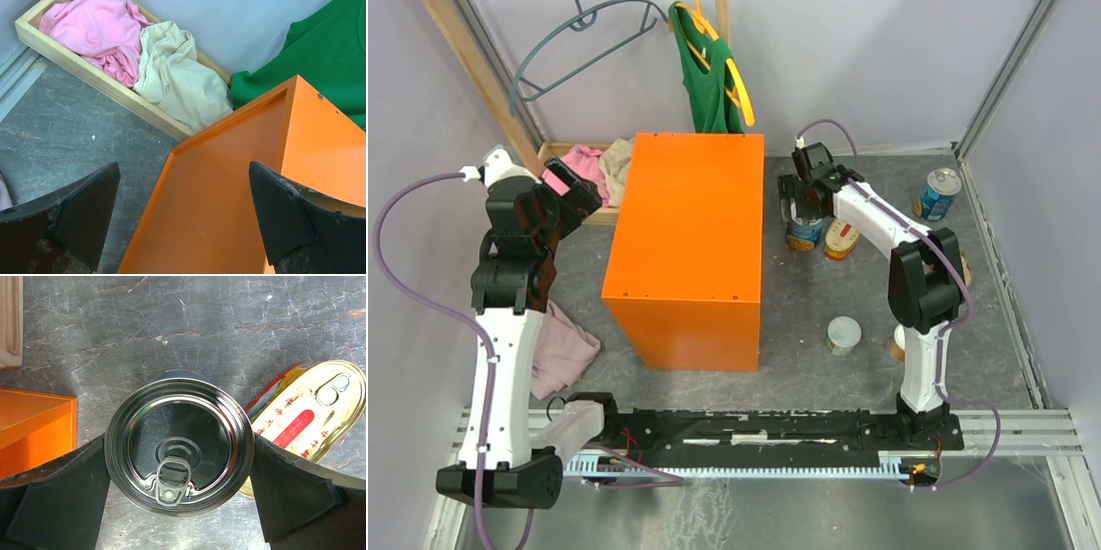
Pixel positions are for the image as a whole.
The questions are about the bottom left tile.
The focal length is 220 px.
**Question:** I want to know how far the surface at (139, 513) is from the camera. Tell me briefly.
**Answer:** Roughly 26.5 centimetres from the viewpoint.

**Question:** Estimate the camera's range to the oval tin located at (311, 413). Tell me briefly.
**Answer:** Somewhere near 19.6 centimetres.

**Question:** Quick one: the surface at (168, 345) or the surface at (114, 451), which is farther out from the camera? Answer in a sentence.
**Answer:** The surface at (168, 345), it's more distant.

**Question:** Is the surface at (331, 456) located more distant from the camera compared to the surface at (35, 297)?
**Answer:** Yes.

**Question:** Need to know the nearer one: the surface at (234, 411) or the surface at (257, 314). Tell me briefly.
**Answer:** Should be the surface at (234, 411).

